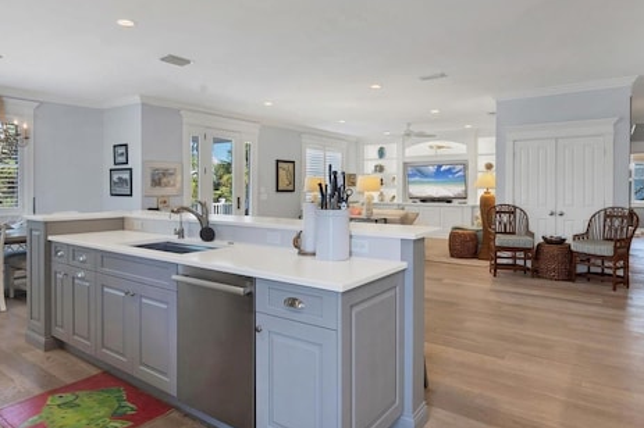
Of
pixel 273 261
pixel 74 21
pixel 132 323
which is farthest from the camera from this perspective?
pixel 74 21

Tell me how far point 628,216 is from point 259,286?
5.28 metres

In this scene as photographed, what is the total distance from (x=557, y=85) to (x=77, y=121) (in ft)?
22.9

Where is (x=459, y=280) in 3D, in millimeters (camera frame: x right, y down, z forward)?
(1863, 883, 5923)

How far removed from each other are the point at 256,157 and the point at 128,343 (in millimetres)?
5970

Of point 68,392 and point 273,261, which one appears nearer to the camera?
point 273,261

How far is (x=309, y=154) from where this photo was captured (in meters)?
10.0

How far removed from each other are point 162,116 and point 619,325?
638cm

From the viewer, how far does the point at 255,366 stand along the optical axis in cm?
211

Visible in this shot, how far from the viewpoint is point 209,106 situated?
23.4ft

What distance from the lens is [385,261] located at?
231 centimetres

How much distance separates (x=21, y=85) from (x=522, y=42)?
6060 millimetres

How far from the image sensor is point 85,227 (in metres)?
3.73

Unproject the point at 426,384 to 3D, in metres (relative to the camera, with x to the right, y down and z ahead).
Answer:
(0.67, 1.09, 2.85)

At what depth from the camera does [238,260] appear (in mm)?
2381

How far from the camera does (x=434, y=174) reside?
35.5 ft

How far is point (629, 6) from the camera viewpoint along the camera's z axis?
3.18 meters

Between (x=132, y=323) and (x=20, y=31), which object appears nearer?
(x=132, y=323)

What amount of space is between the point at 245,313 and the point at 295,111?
6.14m

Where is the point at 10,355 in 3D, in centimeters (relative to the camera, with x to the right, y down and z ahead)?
(-237, 107, 337)

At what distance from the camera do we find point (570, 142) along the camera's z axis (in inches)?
229

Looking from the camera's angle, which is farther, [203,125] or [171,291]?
[203,125]

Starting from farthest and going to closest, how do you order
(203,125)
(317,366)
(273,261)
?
(203,125) → (273,261) → (317,366)
